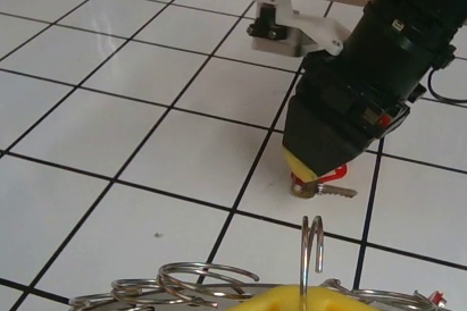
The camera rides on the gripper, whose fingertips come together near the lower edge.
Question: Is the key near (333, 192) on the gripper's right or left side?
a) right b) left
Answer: a)

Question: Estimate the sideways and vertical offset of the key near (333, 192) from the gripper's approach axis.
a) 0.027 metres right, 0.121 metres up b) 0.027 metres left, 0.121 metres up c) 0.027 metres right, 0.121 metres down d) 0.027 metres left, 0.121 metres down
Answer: c)

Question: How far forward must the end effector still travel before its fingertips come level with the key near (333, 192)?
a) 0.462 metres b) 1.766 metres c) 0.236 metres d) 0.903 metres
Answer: c)

